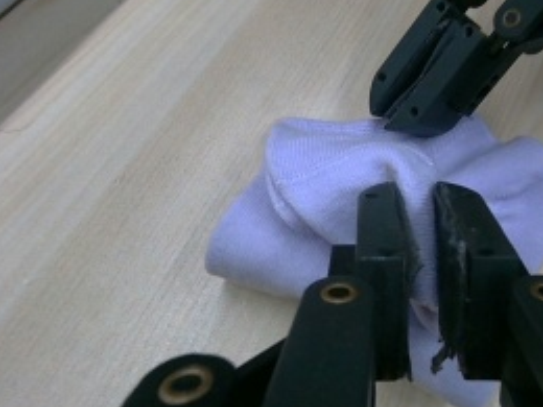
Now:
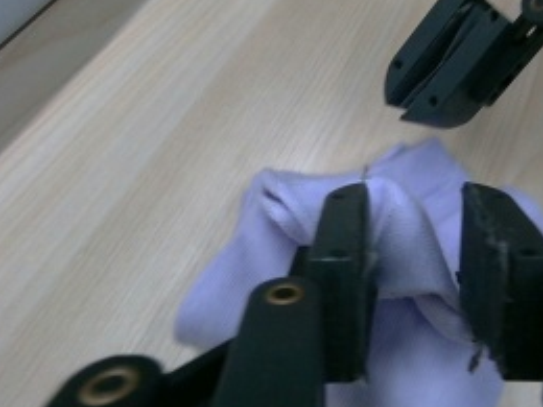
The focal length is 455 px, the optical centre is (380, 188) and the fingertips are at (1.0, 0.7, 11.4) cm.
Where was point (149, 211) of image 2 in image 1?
[182, 144]
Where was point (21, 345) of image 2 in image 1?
[66, 260]
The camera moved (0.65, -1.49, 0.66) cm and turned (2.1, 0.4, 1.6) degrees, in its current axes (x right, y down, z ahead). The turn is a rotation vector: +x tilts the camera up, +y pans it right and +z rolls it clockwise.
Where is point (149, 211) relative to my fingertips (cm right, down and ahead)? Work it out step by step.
Same point in image 1: (182, 144)
Lens distortion: small
Corrected for the turn = (182, 144) rotated by (-2.1, -0.4, -1.6) degrees = (178, 166)
Disparity in y = 166 - 211 = -45 px
Pixels from centre = 166 - 188 = -22 px
Depth = (focal length * move down - pixels from centre * move ahead) / disparity = (455 * (-1.49) - (-22) * 0.66) / (-45) = (-677.95 - (-14.52)) / (-45) = -663.43 / (-45) = 14.7 cm
Right of the camera = (x - centre x) * depth / focal length = (149 - 380) * 14.7 / 455 = -7.5 cm
Down from the camera = (y - centre y) * depth / focal length = (211 - 188) * 14.7 / 455 = 0.7 cm
From the fingertips = (right, down, depth) - fingertips = (-7.5, 0.7, 14.7) - (1.0, 0.7, 11.4) = (-8.5, 0.0, 3.3) cm
Would closing now pinch that exact spot? no
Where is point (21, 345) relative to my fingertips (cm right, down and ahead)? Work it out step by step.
Same point in image 1: (66, 260)
Lens distortion: small
Corrected for the turn = (66, 260) rotated by (-2.1, -0.4, -1.6) degrees = (61, 287)
Disparity in y = 287 - 345 = -58 px
Pixels from centre = 287 - 188 = 99 px
Depth = (focal length * move down - pixels from centre * move ahead) / disparity = (455 * (-1.49) - 99 * 0.66) / (-58) = (-677.95 - 65.34) / (-58) = -743.29 / (-58) = 12.8 cm
Right of the camera = (x - centre x) * depth / focal length = (21 - 380) * 12.8 / 455 = -10.1 cm
Down from the camera = (y - centre y) * depth / focal length = (345 - 188) * 12.8 / 455 = 4.4 cm
From the fingertips = (right, down, depth) - fingertips = (-10.1, 4.4, 12.8) - (1.0, 0.7, 11.4) = (-11.1, 3.7, 1.4) cm
Would closing now pinch that exact spot? no
